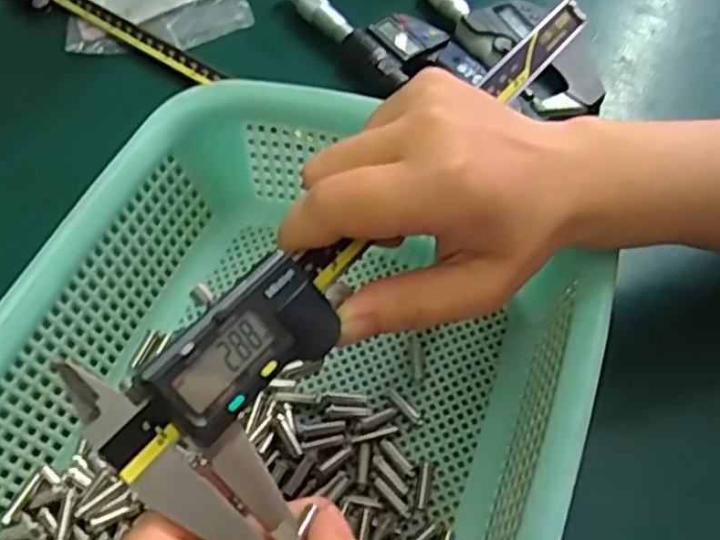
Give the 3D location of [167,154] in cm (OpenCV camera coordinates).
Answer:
(-8.9, -5.4, 33.6)

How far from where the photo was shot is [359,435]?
1.067 ft

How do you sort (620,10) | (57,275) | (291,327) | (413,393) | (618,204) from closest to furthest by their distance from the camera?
1. (291,327)
2. (618,204)
3. (57,275)
4. (413,393)
5. (620,10)

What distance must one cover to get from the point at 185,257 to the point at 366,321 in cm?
16.9

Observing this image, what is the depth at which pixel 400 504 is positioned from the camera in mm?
309

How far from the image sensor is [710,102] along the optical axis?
1.386 feet

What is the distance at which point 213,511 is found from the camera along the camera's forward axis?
209mm

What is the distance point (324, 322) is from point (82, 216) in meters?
0.140

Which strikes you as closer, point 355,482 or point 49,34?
point 355,482

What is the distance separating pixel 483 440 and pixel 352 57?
243 mm

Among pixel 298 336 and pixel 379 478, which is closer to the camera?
pixel 298 336

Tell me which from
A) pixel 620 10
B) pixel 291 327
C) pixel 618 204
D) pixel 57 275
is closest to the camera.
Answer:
pixel 291 327

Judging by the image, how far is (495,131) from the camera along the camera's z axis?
0.788 ft

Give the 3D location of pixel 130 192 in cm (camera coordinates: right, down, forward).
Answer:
(-10.3, -3.5, 32.7)

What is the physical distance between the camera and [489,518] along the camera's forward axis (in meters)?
0.300

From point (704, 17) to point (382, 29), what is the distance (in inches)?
8.45

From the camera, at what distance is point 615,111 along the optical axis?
0.418 m

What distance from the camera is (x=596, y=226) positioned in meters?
0.263

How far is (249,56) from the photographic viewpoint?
0.467 meters

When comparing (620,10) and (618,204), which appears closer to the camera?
(618,204)

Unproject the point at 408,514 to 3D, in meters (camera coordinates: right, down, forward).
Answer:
(0.020, 0.100, 0.307)

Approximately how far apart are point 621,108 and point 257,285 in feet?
0.946
